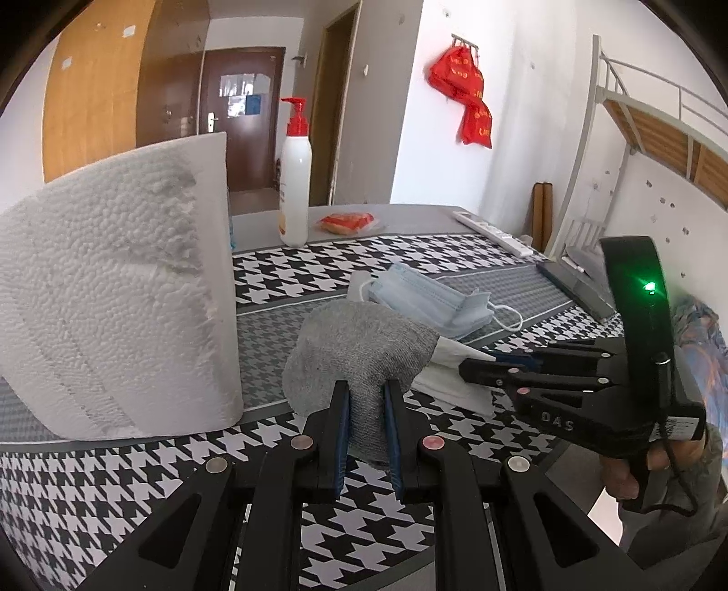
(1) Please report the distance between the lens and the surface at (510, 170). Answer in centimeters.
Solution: Around 160.6 cm.
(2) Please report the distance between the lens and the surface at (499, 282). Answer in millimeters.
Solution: Around 361 mm.
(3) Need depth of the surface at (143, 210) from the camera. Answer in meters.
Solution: Around 0.066 m.
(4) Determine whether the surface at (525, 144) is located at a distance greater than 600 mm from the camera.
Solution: Yep.
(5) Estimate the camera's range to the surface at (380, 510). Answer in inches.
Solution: Around 5.1 in.
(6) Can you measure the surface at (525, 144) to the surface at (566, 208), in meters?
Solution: Around 0.824 m.
